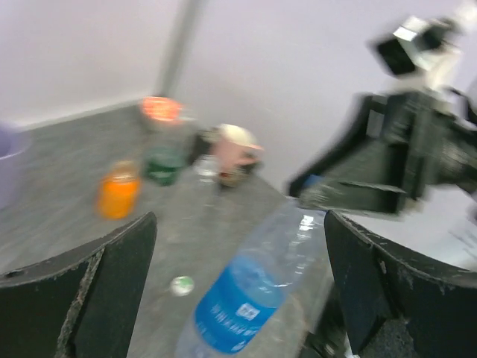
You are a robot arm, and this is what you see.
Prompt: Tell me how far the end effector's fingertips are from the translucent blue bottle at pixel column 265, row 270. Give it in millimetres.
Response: My estimate: 117 millimeters.

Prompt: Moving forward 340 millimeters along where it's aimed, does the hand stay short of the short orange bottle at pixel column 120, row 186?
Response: nope

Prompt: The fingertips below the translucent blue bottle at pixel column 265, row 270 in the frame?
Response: Nope.

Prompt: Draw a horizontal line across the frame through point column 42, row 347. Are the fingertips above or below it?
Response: In the frame, the fingertips are above point column 42, row 347.

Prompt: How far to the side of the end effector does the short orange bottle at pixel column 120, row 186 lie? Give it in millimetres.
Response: That's 212 millimeters to the left.

